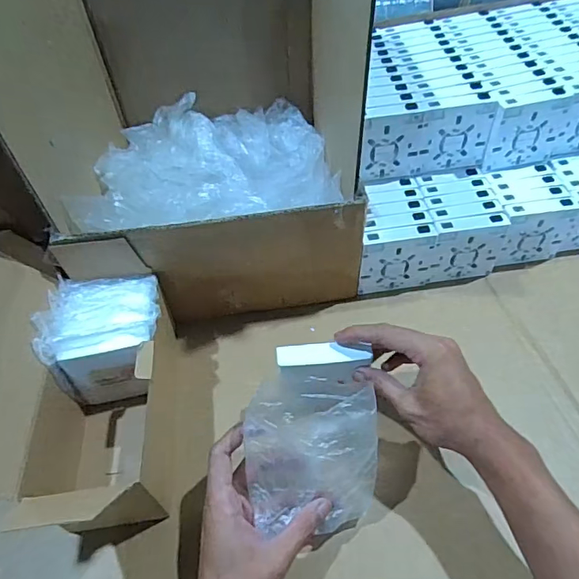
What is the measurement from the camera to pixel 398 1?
7.216ft

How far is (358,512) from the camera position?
392 millimetres

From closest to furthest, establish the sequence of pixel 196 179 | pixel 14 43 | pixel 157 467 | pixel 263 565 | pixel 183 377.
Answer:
pixel 263 565
pixel 14 43
pixel 157 467
pixel 183 377
pixel 196 179

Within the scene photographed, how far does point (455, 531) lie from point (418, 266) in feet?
0.92

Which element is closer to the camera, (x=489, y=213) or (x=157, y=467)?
(x=157, y=467)

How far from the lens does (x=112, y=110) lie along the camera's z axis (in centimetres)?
62.1

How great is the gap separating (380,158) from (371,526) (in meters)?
0.40

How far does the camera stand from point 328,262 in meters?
0.52

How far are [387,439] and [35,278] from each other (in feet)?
1.23

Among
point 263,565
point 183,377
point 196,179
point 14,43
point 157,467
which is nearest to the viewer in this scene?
point 263,565

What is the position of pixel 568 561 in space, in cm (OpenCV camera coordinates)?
(18.2, 17.7, 30.5)

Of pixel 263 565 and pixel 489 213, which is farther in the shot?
pixel 489 213

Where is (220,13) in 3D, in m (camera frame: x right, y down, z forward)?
(-0.085, -0.341, 0.575)

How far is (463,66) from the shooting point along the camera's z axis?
0.58 m

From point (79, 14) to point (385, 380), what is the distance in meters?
0.53

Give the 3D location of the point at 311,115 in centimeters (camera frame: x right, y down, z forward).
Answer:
(3.2, -25.9, 69.8)

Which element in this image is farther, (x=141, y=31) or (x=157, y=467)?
(x=141, y=31)

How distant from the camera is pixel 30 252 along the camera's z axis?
45.6cm

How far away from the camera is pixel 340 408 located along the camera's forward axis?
365 millimetres

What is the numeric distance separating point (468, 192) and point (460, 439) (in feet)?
1.04

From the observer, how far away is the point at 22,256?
44.9 cm

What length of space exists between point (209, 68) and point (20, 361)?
44.4cm

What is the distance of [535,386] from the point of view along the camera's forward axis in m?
0.49
